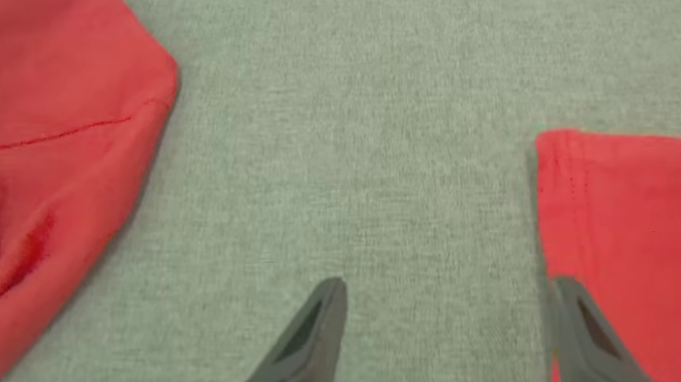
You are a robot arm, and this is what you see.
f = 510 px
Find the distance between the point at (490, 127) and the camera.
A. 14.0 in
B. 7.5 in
B.
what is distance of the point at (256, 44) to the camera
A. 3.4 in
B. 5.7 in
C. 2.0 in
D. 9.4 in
D.
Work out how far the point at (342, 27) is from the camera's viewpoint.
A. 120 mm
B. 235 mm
B.
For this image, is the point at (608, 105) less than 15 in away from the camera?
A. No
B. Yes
B.
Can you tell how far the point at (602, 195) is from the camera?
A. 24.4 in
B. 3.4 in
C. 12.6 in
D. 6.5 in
D.
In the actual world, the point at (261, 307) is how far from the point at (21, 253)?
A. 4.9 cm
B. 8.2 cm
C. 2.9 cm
B.
